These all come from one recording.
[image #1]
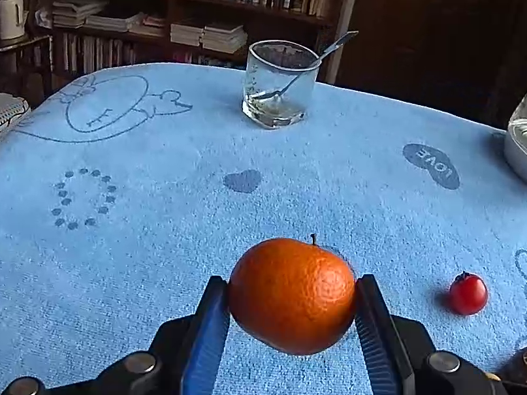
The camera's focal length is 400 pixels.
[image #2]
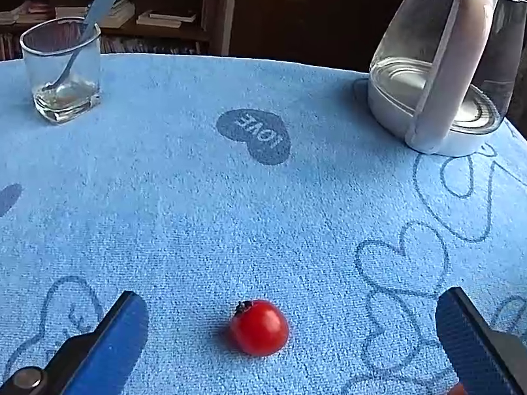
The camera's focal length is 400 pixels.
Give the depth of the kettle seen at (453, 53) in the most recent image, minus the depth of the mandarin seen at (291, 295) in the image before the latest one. 0.163 m.
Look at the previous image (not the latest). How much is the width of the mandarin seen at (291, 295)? 0.037 m.
